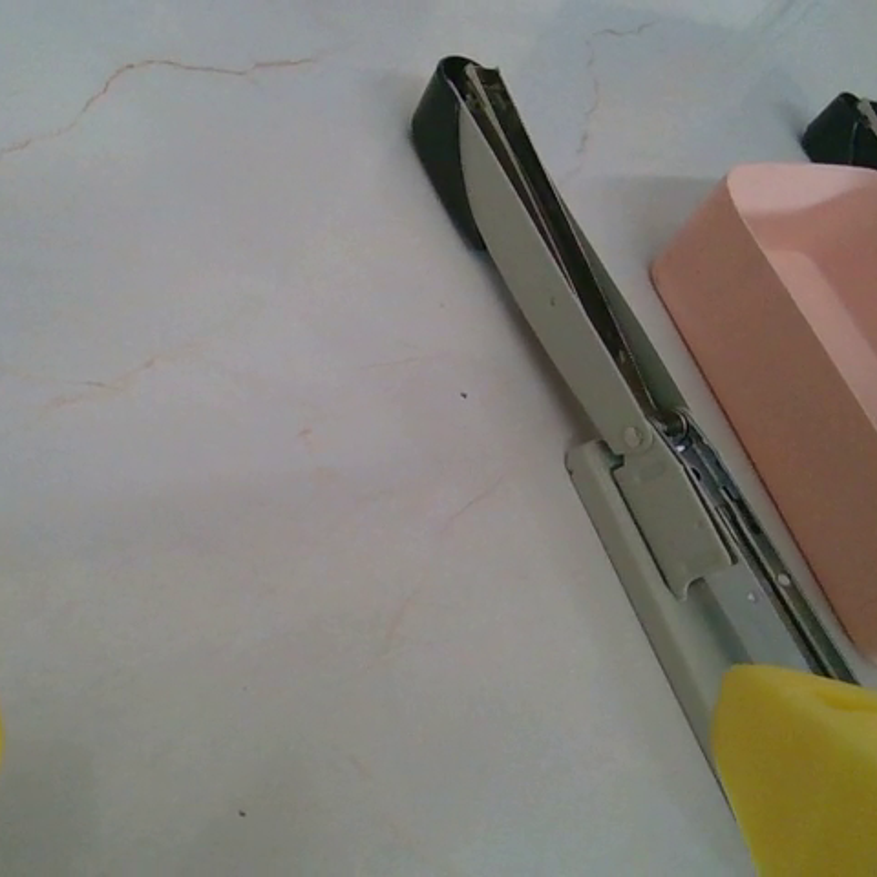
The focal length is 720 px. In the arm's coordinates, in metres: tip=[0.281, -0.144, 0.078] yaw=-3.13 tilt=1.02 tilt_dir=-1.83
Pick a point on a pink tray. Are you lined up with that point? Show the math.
Pink tray: pixel (819, 256)
Where the gripper would land if lowered vertically: (230, 754)
Offset right in the picture: about 0.252 m
Offset up in the picture: about 0.212 m
Picture right, in the arm's axes = (cos(yaw), sin(yaw)) = (cos(-3.13), sin(-3.13)) = (-1.000, -0.012)
Picture up, in the arm's axes = (-sin(yaw), cos(yaw)) = (0.012, -1.000)
Move = offset right * picture right + offset up * picture up = 0.252 * (-1.000, -0.012) + 0.212 * (0.012, -1.000) = (-0.249, -0.215) m
Target = tip + move = (0.281, -0.144) + (-0.249, -0.215) = (0.032, -0.359) m
Length of the move = sqrt((-0.249)^2 + (-0.215)^2) = 0.329 m
Lined up (within 0.02 m)? 0.329 >= 0.02, so no
